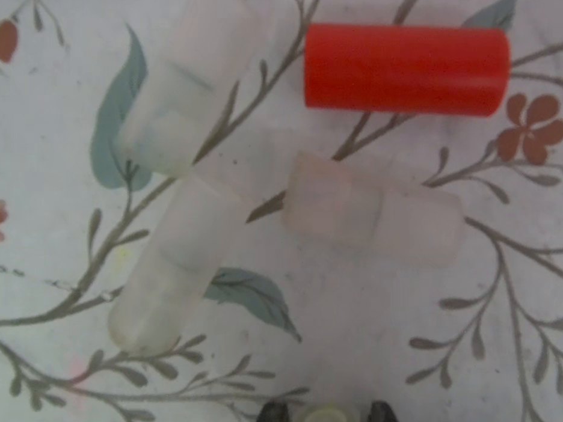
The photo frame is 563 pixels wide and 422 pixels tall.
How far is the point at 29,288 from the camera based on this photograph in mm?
103

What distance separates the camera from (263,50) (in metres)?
0.088

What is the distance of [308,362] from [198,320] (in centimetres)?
2.8

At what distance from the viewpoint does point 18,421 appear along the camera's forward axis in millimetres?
108

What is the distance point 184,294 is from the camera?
0.096m

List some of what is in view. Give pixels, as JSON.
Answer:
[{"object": "red cap", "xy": [405, 69]}]

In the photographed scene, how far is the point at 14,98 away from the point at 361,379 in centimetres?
10.0

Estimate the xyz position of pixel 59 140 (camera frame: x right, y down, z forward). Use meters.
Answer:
(-0.049, -0.015, 0.097)

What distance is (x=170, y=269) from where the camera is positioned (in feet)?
0.311

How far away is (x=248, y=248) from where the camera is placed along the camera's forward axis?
95mm

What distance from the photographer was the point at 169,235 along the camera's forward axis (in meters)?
0.094

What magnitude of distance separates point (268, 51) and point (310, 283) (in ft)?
0.164

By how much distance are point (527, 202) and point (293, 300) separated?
0.058 m

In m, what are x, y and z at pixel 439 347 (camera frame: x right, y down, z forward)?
(0.038, 0.030, 0.093)

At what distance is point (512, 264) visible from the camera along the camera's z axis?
0.290 feet
